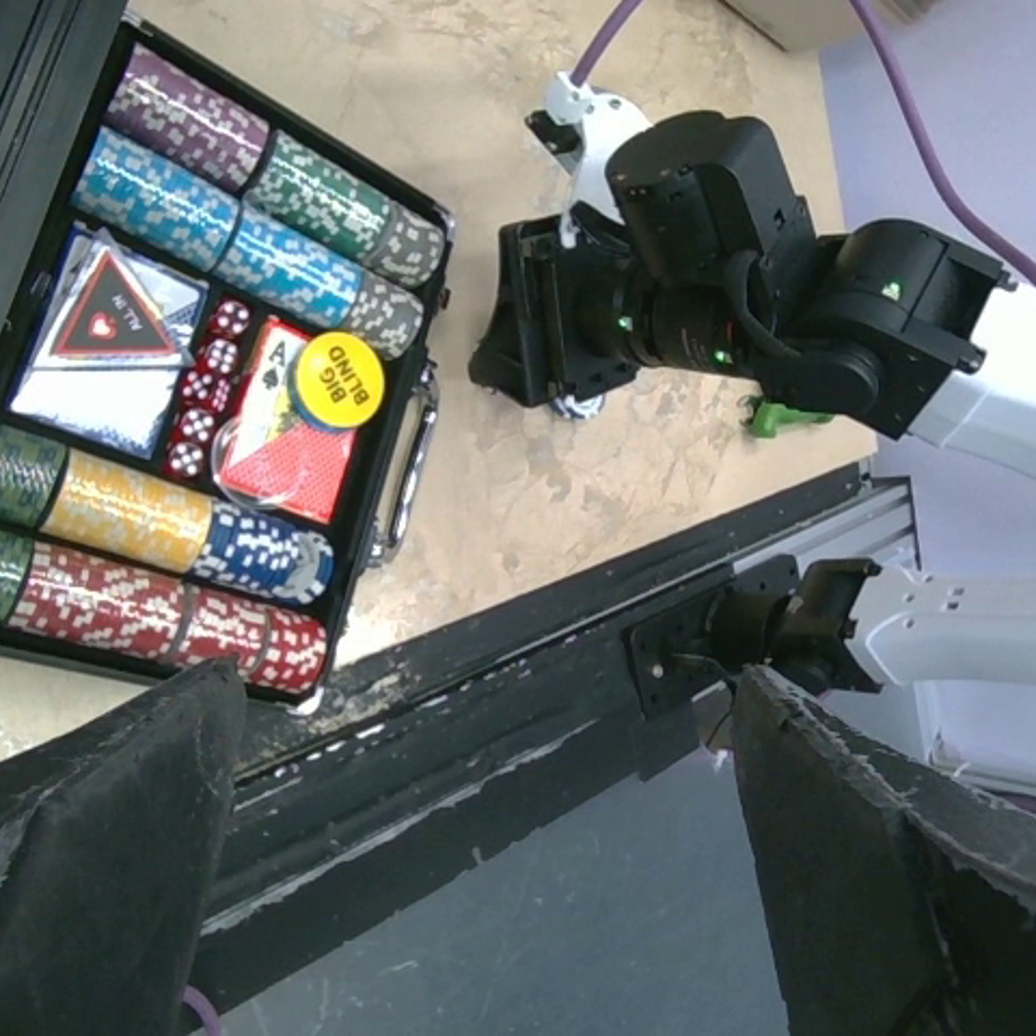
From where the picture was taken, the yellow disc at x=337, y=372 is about 49 centimeters away.
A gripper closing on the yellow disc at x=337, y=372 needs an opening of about 5 centimeters.
